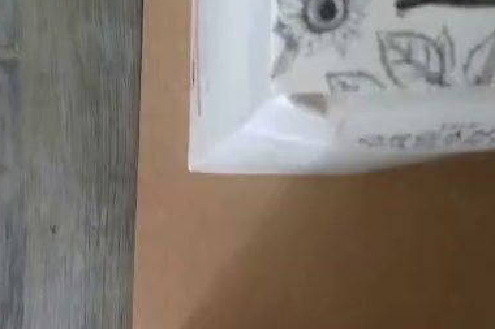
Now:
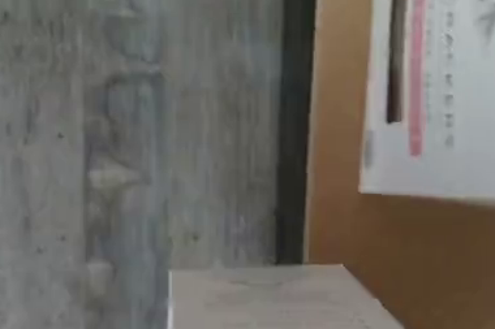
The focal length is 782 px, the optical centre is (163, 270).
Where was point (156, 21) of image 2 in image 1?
[9, 6]
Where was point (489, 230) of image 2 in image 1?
[327, 210]
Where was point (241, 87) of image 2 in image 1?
[99, 75]
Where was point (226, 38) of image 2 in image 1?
[82, 24]
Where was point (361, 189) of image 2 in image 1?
[189, 164]
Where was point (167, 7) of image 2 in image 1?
out of view
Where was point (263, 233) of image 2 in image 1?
[125, 226]
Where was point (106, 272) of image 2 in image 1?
out of view
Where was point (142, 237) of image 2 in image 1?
out of view
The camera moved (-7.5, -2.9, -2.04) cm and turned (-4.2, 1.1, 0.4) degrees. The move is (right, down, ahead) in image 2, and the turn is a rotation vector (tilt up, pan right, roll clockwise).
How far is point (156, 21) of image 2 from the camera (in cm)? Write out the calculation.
In image 1: (9, 6)
Lens distortion: small
Corrected for the turn = (9, 6) rotated by (4.2, -1.1, -0.4) degrees = (-13, -60)
Parallax in x = -13 - 156 = -169 px
Pixels from centre = -13 - 163 = -176 px
Depth = (focal length · move right - pixels from centre · move ahead) / parallax = (782 · (-7.5) - (-176) · (-2.04)) / (-169) = (-5865 - 359.04) / (-169) = -6224.04 / (-169) = 36.8 cm
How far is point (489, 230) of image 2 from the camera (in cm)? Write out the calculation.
In image 1: (327, 210)
Lens distortion: small
Corrected for the turn = (327, 210) rotated by (4.2, -1.1, -0.4) degrees = (312, 151)
Parallax in x = 312 - 489 = -177 px
Pixels from centre = 312 - 163 = 149 px
Depth = (focal length · move right - pixels from centre · move ahead) / parallax = (782 · (-7.5) - 149 · (-2.04)) / (-177) = (-5865 - (-303.96)) / (-177) = -5561.04 / (-177) = 31.4 cm
